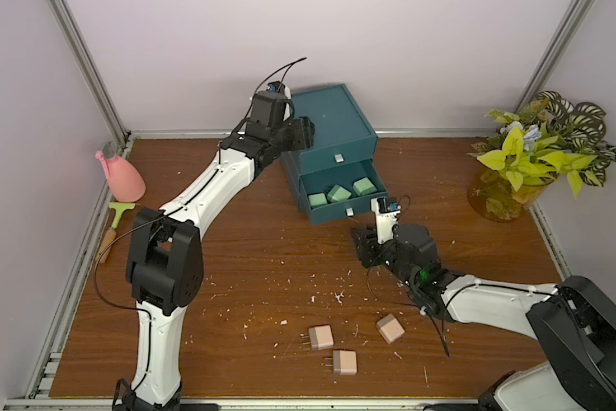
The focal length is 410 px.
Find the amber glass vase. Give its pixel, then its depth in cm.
(511, 183), 80.2 cm
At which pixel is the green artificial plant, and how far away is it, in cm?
(551, 136), 87.1 cm
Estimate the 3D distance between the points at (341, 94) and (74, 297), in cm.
79.8
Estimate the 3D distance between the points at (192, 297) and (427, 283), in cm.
40.3
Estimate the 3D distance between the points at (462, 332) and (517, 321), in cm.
37.2
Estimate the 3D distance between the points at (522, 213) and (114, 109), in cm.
116.7
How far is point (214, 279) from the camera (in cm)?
94.3
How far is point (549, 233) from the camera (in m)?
1.068
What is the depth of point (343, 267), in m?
0.957
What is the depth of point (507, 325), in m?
0.556
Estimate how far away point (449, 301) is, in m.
0.616
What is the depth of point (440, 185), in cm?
112.0
